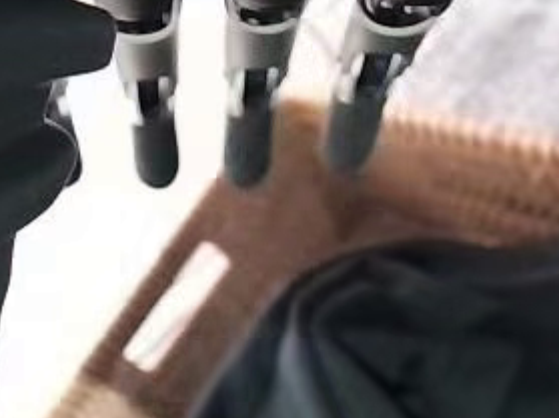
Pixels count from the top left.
**Question:** Which one is less deep in the scene, the spot at pixel (275, 237) or the spot at pixel (493, 105)?
**Answer:** the spot at pixel (275, 237)

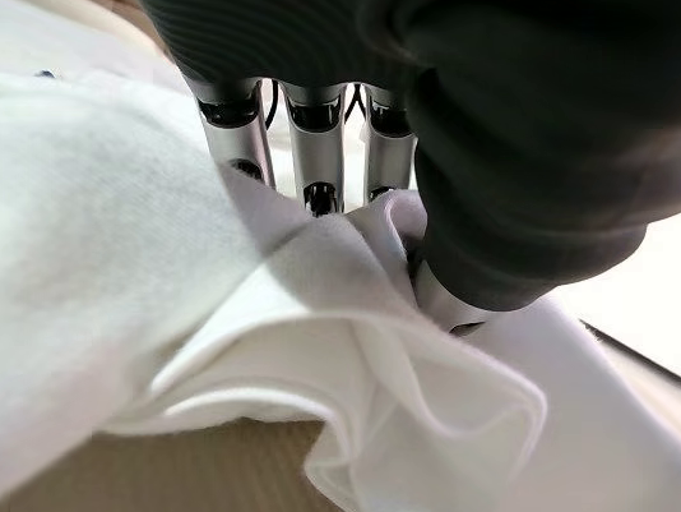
**Question:** Which one is less deep in the scene, the spot at pixel (66, 216) or the spot at pixel (475, 257)?
**Answer:** the spot at pixel (475, 257)

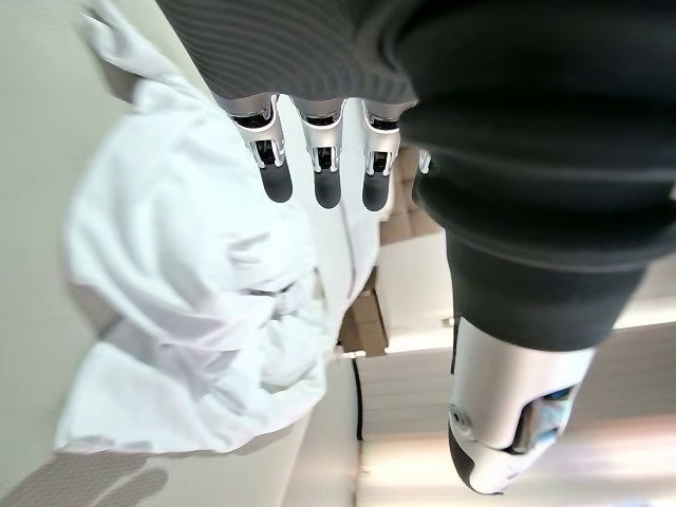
**Question:** Which one is less deep in the scene, the spot at pixel (252, 432) or the spot at pixel (171, 165)?
**Answer:** the spot at pixel (171, 165)

